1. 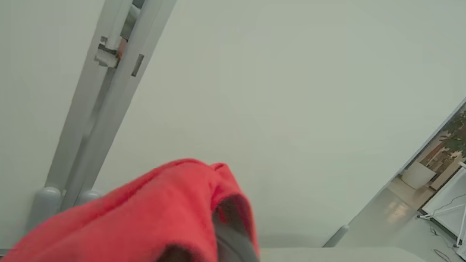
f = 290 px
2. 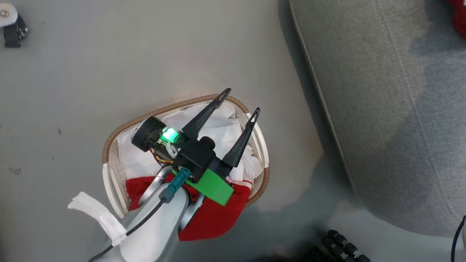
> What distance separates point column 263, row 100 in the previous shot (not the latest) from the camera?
23.2 inches
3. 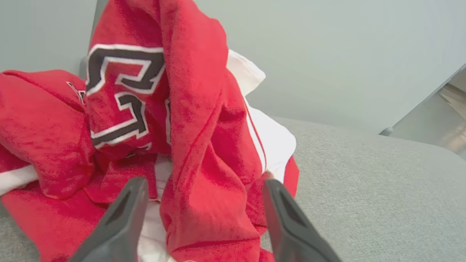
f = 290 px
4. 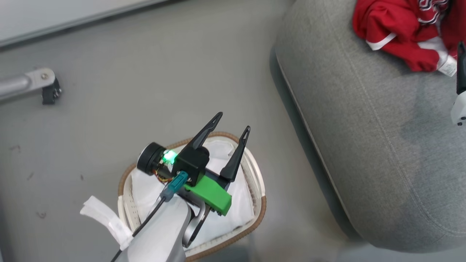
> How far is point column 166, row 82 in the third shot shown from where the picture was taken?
5.8 inches
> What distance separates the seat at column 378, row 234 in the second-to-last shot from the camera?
13.1 inches
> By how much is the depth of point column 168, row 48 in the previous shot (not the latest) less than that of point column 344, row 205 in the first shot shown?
34.9 inches
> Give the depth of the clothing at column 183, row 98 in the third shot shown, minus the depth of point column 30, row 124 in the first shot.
-10.8 inches
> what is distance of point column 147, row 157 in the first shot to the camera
20.8 inches
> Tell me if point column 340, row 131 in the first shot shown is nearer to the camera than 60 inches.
Yes
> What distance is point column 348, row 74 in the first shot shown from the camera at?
26.1 inches
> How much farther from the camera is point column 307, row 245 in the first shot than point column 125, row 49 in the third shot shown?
36.3 inches
